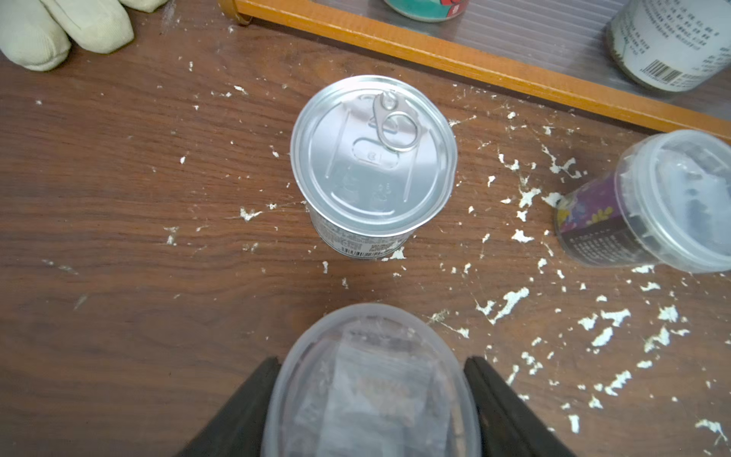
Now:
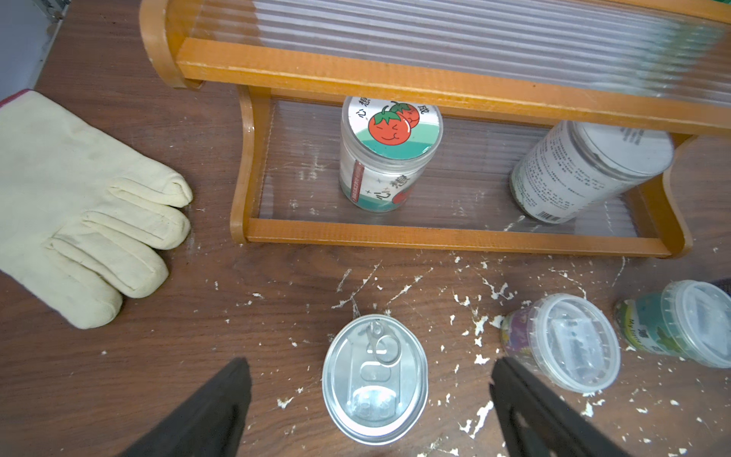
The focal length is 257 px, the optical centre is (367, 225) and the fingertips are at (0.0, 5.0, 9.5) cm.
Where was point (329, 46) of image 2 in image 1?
out of view
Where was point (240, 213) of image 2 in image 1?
out of view
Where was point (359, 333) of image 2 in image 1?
[360, 99]
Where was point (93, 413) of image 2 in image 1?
[11, 162]
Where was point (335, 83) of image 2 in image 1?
out of view
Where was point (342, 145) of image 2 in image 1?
out of view
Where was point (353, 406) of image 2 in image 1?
[333, 184]
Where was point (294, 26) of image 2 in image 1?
out of view
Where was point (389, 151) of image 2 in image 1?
out of view
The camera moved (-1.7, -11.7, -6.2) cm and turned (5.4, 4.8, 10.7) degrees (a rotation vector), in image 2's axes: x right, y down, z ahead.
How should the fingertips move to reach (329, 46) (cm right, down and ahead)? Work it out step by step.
In image 1: out of view, so can't triangulate
Estimated depth ~ 15.2 cm
Right of the camera ~ -2.3 cm
Down from the camera ~ -9.9 cm
Offset = (right, down, depth) - fingertips = (-2.3, -9.9, 15.2) - (0.0, 5.0, 9.5) = (-2.3, -14.9, 5.7) cm
If I closed now, would that point be between the fingertips? no
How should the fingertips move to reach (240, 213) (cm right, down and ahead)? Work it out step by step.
In image 1: out of view, so can't triangulate
Estimated depth ~ 22.9 cm
Right of the camera = (x - centre x) * depth / focal length = (240 - 367) * 22.9 / 257 = -11.3 cm
Down from the camera = (y - centre y) * depth / focal length = (213 - 225) * 22.9 / 257 = -1.1 cm
Offset = (right, down, depth) - fingertips = (-11.3, -1.1, 22.9) - (0.0, 5.0, 9.5) = (-11.3, -6.1, 13.4) cm
If I closed now, would that point be between the fingertips? no
